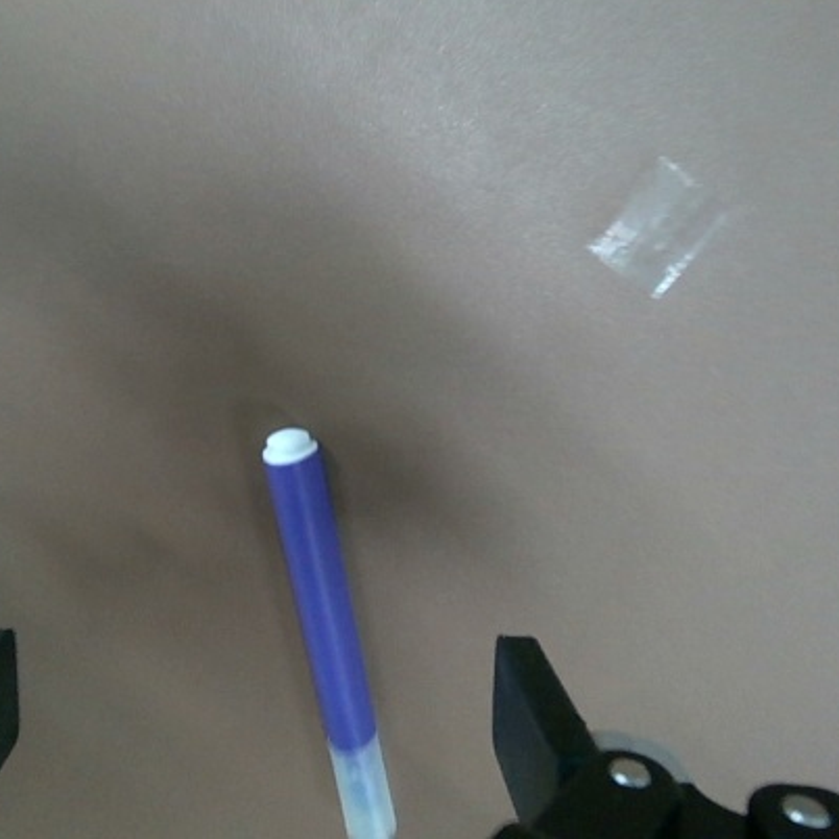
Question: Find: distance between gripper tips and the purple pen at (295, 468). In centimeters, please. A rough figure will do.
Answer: 6cm from the fingertips.

